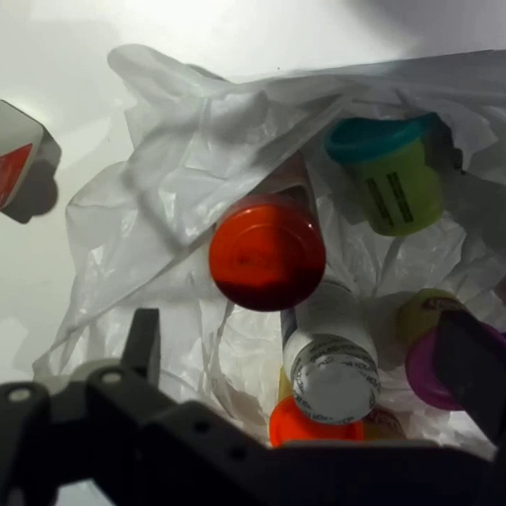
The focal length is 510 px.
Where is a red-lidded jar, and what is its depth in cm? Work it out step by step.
Position in the image: (267, 254)
Edges: (252, 191), (278, 310)
Apparent span = √((278 − 252)² + (310 − 191)²) = 122 px
Actual span ≈ 4.7 cm
Depth = focal length × actual span / apparent span = 510 × 4.7 / 122 = 19.6 cm
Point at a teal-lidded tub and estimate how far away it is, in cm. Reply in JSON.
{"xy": [391, 175], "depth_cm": 23.9}
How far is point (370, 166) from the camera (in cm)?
23.9
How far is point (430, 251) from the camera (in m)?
0.292
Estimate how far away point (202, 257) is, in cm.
26.9
